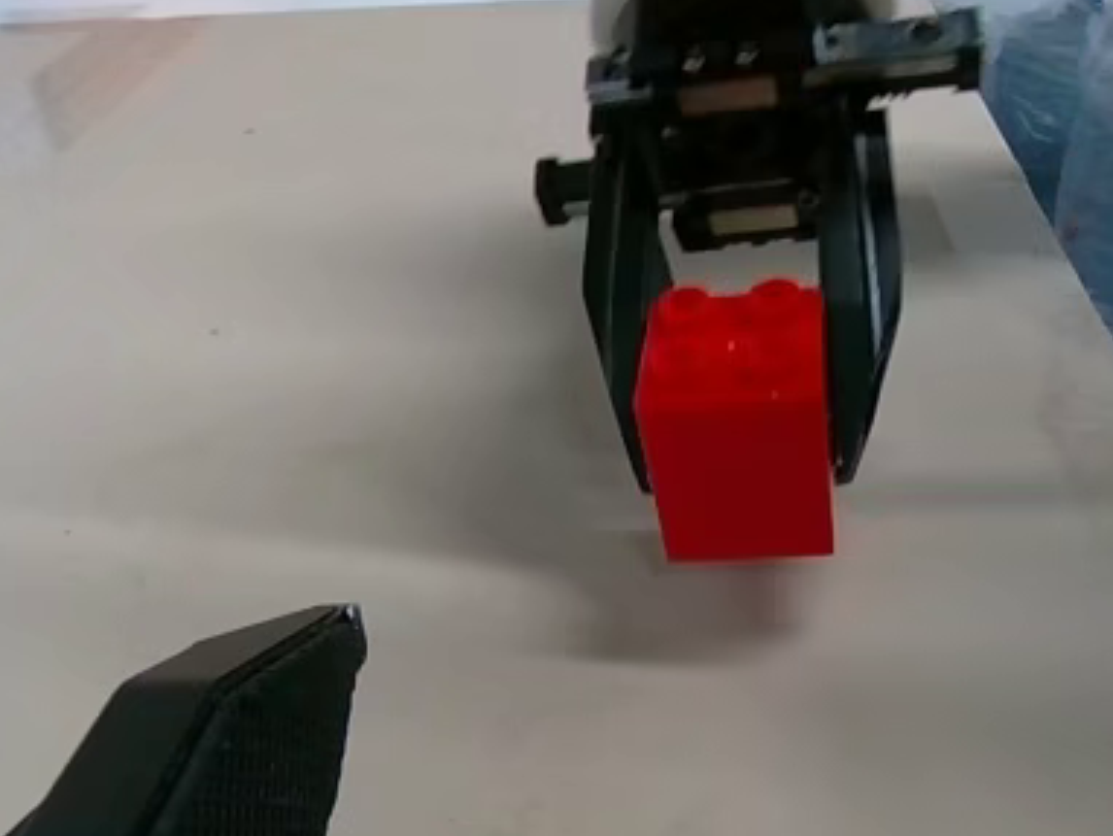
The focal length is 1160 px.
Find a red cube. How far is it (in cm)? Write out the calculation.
Pixel: (738, 418)
Edge pixels: (726, 294), (739, 559)
Size in pixels = sqrt((739 - 726)**2 + (559 - 294)**2) = 265 px
True size ~ 4.5 cm
Depth = focal length * true size / size in pixels = 1160 * 4.5 / 265 = 19.7 cm
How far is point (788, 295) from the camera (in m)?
0.194
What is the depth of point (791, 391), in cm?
18.2
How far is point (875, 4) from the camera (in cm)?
22.4
